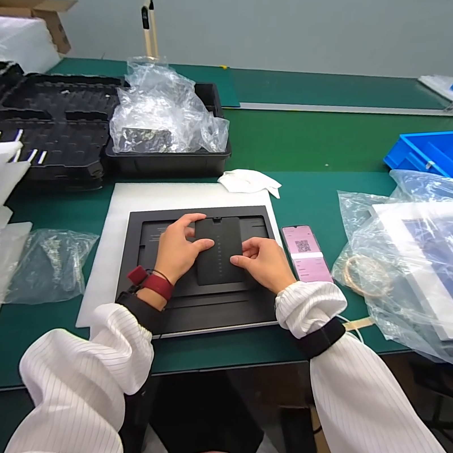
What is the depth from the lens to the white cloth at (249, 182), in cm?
58.2
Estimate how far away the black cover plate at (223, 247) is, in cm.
40.3
